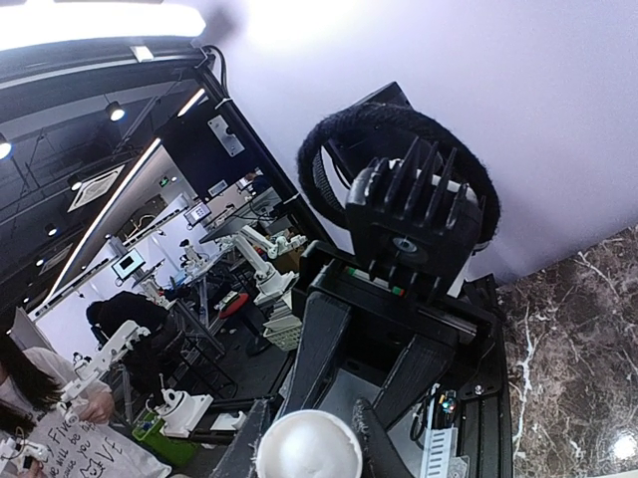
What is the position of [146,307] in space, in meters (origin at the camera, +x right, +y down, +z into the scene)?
(-1.253, 0.516, 2.385)

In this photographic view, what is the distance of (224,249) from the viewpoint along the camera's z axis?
156.46 inches

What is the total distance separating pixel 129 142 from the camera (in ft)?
13.78

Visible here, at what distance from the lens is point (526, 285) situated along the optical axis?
1.835 ft

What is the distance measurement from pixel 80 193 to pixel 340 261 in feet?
16.54

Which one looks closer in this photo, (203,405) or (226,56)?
(226,56)

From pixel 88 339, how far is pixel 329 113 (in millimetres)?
3034

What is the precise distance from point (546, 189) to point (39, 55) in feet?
2.71

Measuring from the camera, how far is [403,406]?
119 mm

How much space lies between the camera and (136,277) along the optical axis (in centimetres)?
312.1

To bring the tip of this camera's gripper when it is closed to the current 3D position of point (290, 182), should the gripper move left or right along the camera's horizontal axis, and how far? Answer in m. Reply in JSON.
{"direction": "left", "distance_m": 0.040}

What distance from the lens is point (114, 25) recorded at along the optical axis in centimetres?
36.5

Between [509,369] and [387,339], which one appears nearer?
[387,339]

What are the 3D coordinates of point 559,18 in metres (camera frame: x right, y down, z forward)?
(0.429, -0.380, 0.390)

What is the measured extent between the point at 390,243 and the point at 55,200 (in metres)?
4.97

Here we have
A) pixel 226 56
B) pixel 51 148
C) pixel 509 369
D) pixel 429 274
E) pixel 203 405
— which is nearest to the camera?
pixel 429 274

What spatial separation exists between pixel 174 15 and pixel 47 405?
97.9 centimetres

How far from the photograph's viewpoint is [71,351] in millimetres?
2385

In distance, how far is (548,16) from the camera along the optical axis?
1.302 feet

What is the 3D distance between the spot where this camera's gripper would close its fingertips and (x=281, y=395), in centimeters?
71.8

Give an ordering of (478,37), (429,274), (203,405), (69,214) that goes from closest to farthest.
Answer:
1. (429,274)
2. (478,37)
3. (203,405)
4. (69,214)

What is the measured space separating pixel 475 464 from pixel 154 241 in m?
3.75

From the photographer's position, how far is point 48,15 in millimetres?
261

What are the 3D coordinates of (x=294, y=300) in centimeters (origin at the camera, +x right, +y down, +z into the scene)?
(-0.8, 3.2, 18.0)

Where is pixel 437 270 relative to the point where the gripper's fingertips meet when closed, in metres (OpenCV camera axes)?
(0.039, -0.043, 0.006)

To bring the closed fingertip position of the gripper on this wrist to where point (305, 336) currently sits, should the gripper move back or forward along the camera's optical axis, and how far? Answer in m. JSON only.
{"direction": "forward", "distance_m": 0.047}

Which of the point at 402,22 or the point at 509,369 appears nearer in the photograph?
the point at 509,369
